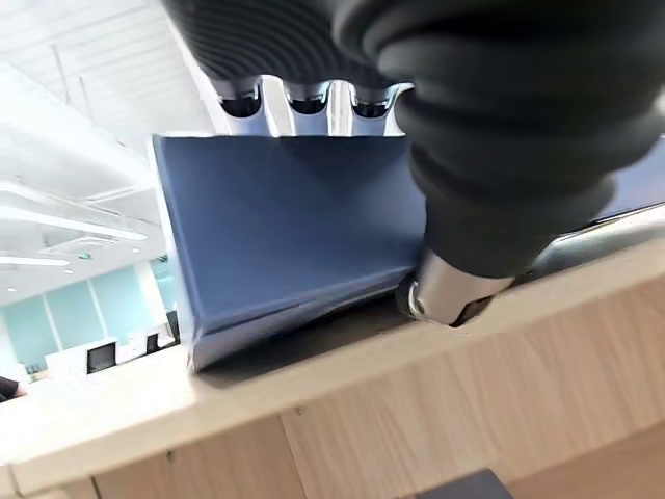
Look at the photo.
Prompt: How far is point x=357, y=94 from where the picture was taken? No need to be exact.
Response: 4 inches

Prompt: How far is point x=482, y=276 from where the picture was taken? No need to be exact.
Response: 3 inches

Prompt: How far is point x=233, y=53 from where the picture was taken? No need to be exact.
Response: 3 inches

